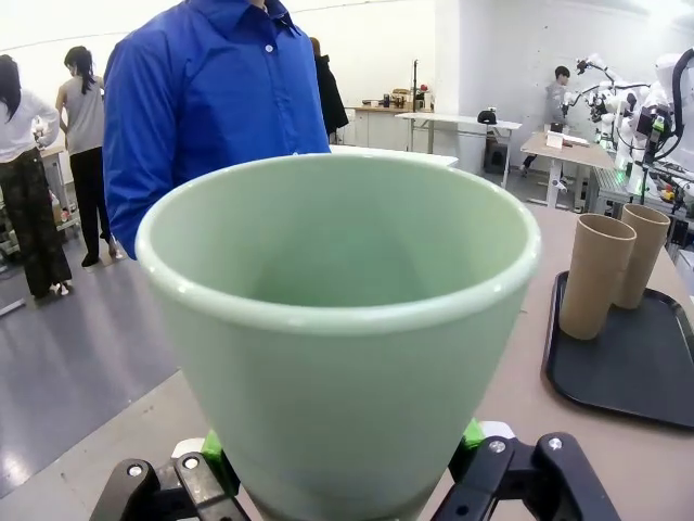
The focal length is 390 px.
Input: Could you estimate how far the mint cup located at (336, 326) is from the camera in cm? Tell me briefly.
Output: 4.9 centimetres or so.
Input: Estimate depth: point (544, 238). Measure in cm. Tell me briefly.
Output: 79.5 centimetres from the camera.
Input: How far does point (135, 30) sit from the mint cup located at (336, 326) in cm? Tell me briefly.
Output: The distance is about 61.0 centimetres.
